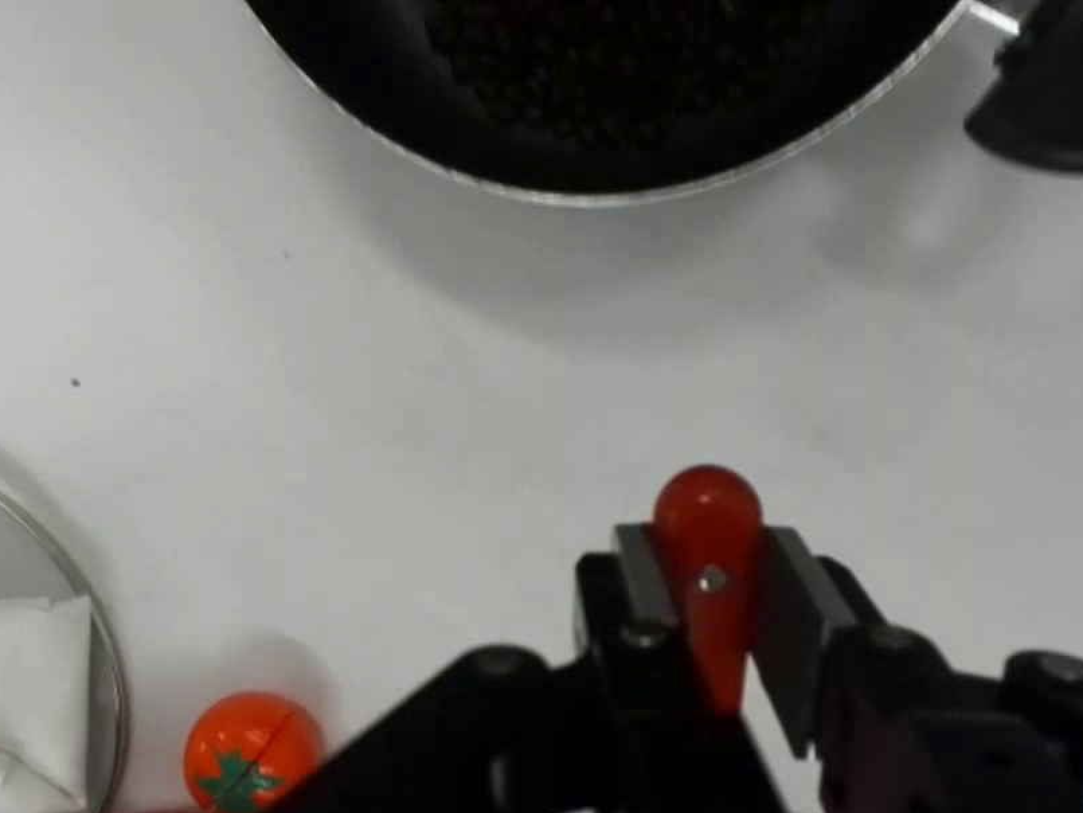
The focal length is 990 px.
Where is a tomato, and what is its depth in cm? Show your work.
Location: (255, 741)
Endpoints: (191, 793), (301, 707)
Apparent size = √((301 − 191)² + (793 − 707)²) = 140 px
Real size ≈ 6.3 cm
Distance from the camera = focal length × real size ÷ apparent size = 990 × 6.3 ÷ 140 = 44.5 cm
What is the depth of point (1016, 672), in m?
0.122
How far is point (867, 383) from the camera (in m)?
0.388
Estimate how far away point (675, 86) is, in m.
0.363
